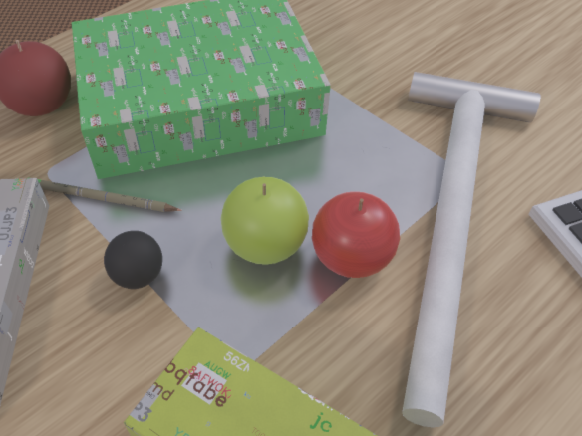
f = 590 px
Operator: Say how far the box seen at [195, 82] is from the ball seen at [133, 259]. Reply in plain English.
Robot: approx 17.1 cm
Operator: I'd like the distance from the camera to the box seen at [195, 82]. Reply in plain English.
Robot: 49.2 cm from the camera.
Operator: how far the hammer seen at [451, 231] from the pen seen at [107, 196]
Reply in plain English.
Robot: About 27.3 cm, straight-line.
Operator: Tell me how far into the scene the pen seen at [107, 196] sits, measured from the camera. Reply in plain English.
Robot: The camera is 48.0 cm from the pen seen at [107, 196].
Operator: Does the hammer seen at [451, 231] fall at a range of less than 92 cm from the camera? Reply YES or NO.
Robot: YES
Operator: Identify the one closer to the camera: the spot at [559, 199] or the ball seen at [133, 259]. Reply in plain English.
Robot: Closer: the ball seen at [133, 259]
